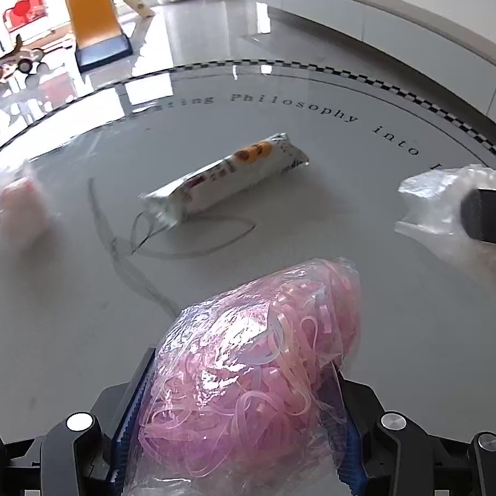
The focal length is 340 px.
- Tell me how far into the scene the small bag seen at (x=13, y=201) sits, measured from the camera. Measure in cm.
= 24.5
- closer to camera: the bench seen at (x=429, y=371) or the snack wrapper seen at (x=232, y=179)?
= bench
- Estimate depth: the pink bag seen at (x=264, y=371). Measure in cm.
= 8.0
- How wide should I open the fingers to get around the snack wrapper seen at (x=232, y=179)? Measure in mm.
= 31
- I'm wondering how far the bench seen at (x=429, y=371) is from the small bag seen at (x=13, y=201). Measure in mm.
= 352
